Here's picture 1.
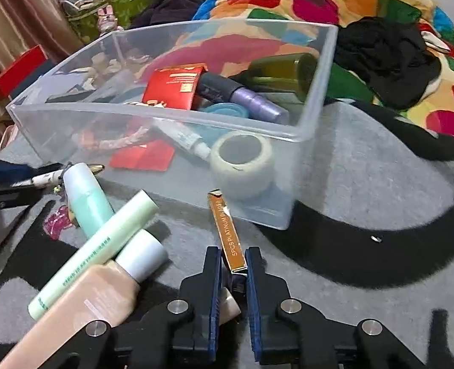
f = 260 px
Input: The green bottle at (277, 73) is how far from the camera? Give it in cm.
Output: 19.2 cm.
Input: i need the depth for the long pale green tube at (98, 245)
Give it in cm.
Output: 12.5 cm.
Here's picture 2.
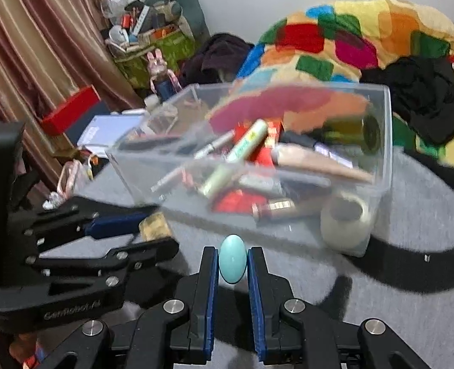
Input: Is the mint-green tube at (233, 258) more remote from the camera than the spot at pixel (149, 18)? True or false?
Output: False.
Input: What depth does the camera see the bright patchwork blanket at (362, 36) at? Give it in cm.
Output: 63.6 cm.
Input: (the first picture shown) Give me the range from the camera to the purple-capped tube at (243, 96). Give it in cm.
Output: 19.8 cm.
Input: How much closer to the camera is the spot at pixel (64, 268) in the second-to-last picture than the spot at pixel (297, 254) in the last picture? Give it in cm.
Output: 6.9 cm.
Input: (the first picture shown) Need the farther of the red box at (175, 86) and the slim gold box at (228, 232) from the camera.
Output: The red box.
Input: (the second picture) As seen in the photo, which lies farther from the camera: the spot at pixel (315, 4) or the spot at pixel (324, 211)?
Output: The spot at pixel (315, 4).
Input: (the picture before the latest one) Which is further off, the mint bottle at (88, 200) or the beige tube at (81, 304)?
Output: The mint bottle.
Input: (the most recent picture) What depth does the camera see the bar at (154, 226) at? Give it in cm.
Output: 20.7 cm.
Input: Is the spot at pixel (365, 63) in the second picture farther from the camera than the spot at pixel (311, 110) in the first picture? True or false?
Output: True.
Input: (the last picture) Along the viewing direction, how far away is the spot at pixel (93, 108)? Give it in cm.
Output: 107.4 cm.
